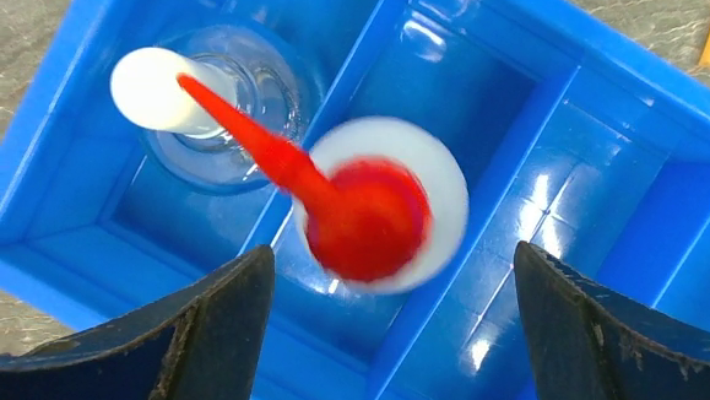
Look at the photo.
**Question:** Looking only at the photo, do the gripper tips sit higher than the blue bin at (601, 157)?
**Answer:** No.

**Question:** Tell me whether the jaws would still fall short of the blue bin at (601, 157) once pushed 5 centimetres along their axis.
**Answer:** Yes.

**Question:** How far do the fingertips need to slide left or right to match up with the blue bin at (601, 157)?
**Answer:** Right 109 millimetres.

